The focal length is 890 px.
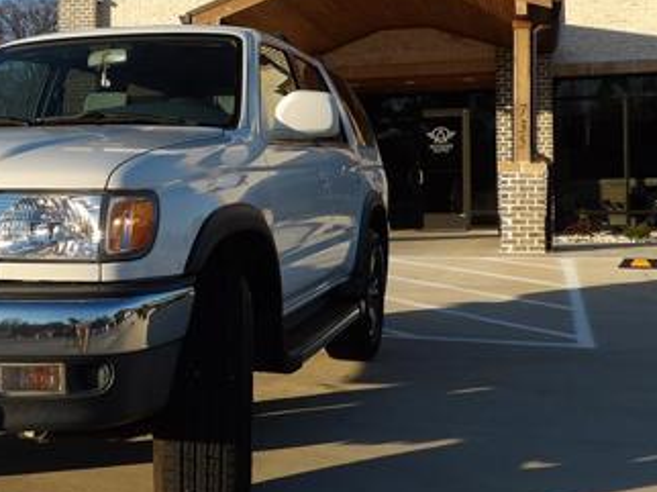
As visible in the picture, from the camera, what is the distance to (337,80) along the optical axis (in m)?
5.93

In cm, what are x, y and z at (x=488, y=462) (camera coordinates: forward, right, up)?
(396, 67, -91)

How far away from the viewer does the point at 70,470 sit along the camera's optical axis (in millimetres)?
3648

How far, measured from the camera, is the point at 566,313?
311 inches

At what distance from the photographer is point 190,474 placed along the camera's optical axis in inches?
117

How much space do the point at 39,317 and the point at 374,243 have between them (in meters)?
3.59

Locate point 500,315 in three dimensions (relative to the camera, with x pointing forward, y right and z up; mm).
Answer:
(7805, 1434, -572)

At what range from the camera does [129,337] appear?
2.42 metres

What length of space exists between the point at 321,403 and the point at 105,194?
8.73ft

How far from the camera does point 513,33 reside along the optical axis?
46.3 ft

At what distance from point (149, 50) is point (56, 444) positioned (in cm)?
186

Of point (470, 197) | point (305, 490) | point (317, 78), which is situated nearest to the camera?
point (305, 490)

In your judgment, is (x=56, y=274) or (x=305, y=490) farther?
(x=305, y=490)

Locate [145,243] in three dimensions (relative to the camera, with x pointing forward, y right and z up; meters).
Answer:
(2.54, -0.53, 0.01)

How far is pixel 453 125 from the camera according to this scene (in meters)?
17.0

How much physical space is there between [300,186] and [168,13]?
14.0 metres

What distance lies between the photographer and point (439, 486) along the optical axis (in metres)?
3.64

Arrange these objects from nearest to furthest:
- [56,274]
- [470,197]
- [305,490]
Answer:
1. [56,274]
2. [305,490]
3. [470,197]

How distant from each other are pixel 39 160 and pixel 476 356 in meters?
4.10

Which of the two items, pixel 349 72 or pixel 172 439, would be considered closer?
pixel 172 439

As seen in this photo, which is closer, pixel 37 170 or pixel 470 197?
pixel 37 170

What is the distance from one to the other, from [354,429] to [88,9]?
14.9 meters

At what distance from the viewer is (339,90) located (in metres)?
5.79
